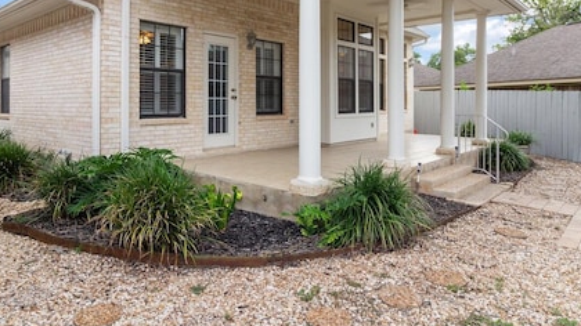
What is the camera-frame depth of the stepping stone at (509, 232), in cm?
435.5
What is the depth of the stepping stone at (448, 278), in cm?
318.7
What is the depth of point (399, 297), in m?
2.869
